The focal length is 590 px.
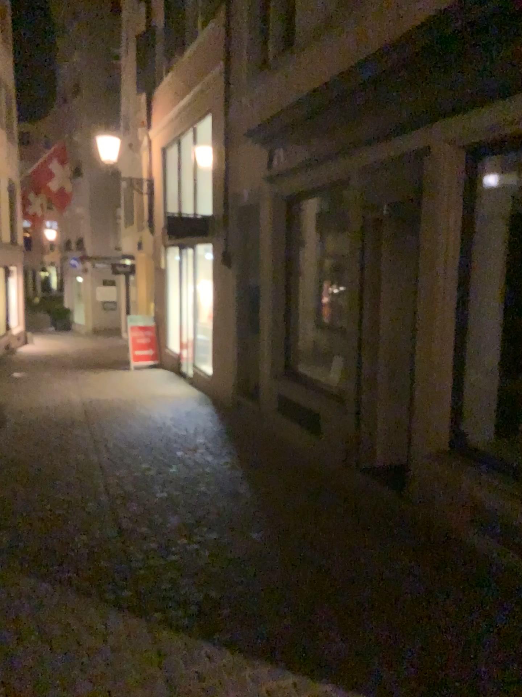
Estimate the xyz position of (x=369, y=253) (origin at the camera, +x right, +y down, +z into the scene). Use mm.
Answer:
(913, -727, 4875)

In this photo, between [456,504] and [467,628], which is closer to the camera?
[467,628]

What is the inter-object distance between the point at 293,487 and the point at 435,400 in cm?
139

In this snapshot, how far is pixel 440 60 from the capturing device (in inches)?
144

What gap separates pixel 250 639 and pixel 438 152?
3.07 m

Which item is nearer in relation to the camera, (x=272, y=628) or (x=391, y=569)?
(x=272, y=628)

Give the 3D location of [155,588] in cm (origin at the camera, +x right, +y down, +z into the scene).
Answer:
(-57, 133, 317)

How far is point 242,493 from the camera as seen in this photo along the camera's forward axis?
462 cm

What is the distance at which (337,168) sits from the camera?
4.91 m

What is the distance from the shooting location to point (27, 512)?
13.8 ft

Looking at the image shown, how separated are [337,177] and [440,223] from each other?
1344 millimetres

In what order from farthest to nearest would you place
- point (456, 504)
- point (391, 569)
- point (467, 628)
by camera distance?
point (456, 504), point (391, 569), point (467, 628)

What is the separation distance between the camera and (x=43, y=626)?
2795 millimetres

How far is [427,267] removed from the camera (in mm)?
3951

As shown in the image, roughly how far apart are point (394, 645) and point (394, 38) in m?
3.56

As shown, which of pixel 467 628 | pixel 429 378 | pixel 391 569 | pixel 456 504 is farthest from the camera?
pixel 429 378

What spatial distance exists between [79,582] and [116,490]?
58.9 inches

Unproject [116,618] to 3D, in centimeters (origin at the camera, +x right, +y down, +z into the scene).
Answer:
(-70, 136, 289)

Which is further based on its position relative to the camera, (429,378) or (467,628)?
(429,378)

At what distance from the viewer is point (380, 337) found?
16.4 feet

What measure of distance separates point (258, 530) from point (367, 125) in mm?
3091

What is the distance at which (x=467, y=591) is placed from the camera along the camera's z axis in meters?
3.04

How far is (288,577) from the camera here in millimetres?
3258
